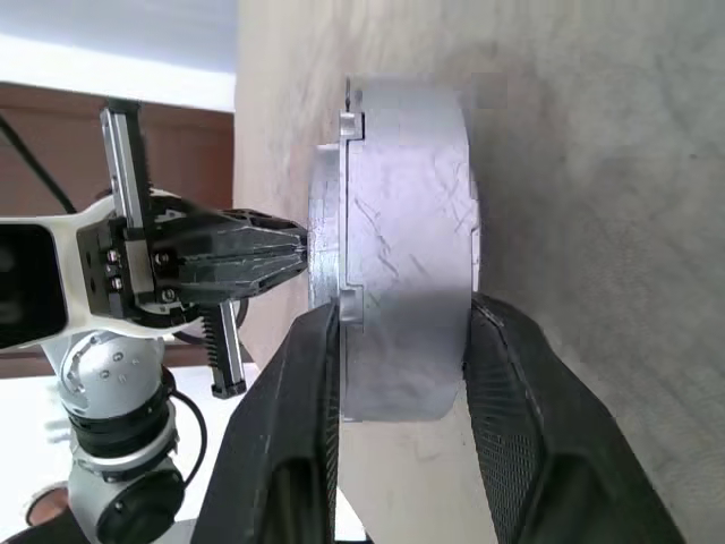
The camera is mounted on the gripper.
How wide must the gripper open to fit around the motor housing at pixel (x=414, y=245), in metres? My estimate is 0.037 metres.
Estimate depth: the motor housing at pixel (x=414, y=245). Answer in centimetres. Its depth is about 8.5 centimetres.
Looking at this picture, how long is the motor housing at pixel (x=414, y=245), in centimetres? close to 7.9 centimetres
